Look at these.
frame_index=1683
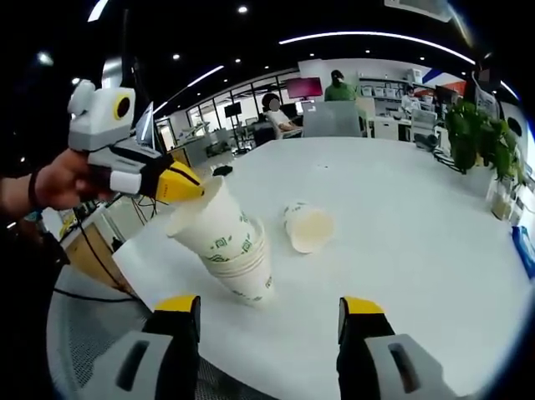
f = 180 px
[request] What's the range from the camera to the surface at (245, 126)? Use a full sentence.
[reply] The range from the camera to the surface at (245, 126) is 167.4 in.
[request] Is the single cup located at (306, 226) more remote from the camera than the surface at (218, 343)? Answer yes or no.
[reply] yes
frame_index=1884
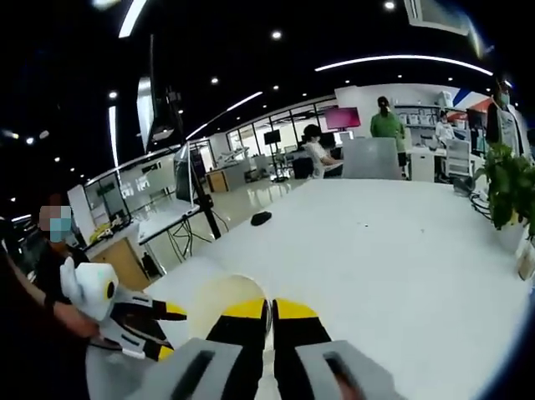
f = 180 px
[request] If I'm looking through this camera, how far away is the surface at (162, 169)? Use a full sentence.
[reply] In this image, the depth of the surface at (162, 169) is roughly 187.5 in.
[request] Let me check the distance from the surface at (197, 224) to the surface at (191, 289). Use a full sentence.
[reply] A straight line from the surface at (197, 224) to the surface at (191, 289) would be 109.5 in long.
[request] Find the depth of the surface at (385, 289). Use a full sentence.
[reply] Seen from the camera, the surface at (385, 289) lies at a depth of 11.2 in.
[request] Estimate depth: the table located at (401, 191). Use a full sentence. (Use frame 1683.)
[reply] The table located at (401, 191) sits 13.8 in from the camera.
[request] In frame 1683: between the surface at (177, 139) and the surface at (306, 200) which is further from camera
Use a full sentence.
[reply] Of the surface at (177, 139) and the surface at (306, 200), the camera is farther from the surface at (177, 139).
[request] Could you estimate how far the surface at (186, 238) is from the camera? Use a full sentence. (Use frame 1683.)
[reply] Measured from the camera, the surface at (186, 238) is 4.9 in away.
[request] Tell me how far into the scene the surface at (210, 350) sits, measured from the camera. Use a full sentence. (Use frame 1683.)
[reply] Along the camera's viewing axis, the surface at (210, 350) is 6.4 in out.
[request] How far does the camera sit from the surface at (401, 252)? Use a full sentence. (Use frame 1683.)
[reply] Looking through the camera, the surface at (401, 252) is about 8.7 in away.
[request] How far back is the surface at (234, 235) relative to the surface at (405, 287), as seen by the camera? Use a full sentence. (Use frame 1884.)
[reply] Behind the surface at (405, 287), at a greater camera distance, sits the surface at (234, 235), by 16.6 in.
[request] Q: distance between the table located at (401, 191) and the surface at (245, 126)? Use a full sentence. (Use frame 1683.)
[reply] The estimated distance from the surface at (245, 126) to the table located at (401, 191) is 181.8 in.
